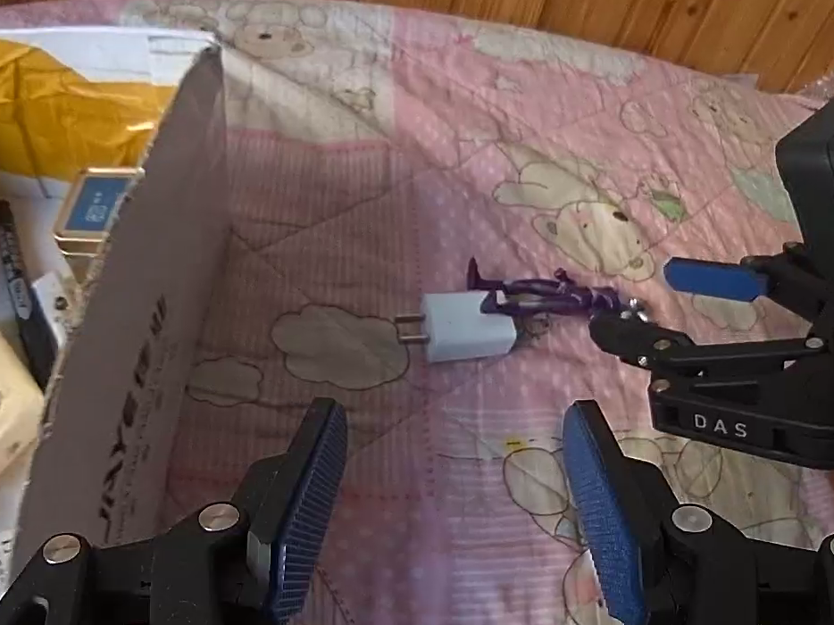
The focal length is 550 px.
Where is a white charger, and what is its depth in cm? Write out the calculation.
Location: (455, 328)
Opposite edges: (398, 330), (515, 321)
Size in pixels = √((515 - 398)² + (330 - 321)²) = 117 px
Physical size ≈ 5.9 cm
Depth = focal length × physical size / size in pixels = 550 × 5.9 / 117 = 27.7 cm
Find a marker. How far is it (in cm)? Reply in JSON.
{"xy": [38, 348], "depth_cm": 20.7}
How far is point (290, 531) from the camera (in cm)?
7.5
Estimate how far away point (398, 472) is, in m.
0.23
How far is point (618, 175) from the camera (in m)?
0.40
